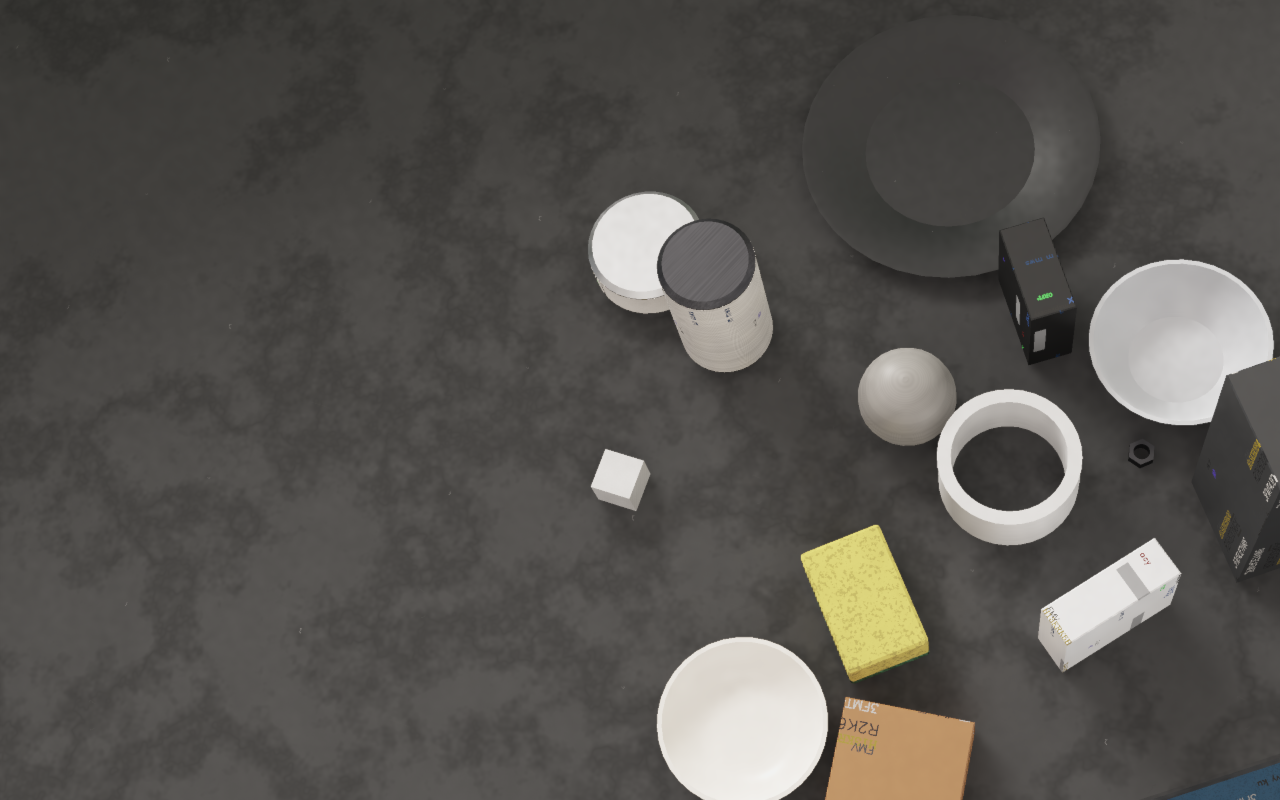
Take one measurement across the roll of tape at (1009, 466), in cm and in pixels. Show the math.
True span ≈ 10.3 cm
Endpoints: (1009, 389), (1009, 544)
Apparent span = 544 − 389 = 155 px
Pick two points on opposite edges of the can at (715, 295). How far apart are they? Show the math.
True span ≈ 6.5 cm
Endpoints: (669, 308), (762, 283)
Apparent span = √((762 − 669)² + (308 − 283)²) = 96 px
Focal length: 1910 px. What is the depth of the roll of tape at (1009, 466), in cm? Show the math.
Depth = focal length × true span / apparent span = 1910 × 10.3 / 155 = 126.9 cm
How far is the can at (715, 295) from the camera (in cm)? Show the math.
Depth = focal length × true span / apparent span = 1910 × 6.5 / 96 = 129.3 cm
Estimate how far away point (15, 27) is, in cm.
157.4
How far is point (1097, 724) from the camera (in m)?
1.235
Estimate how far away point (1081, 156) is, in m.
1.361
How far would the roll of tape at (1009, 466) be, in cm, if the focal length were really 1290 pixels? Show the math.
Depth = focal length × true span / apparent span = 1290 × 10.3 / 155 = 85.7 cm
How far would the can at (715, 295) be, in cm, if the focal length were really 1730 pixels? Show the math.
Depth = focal length × true span / apparent span = 1730 × 6.5 / 96 = 117.1 cm
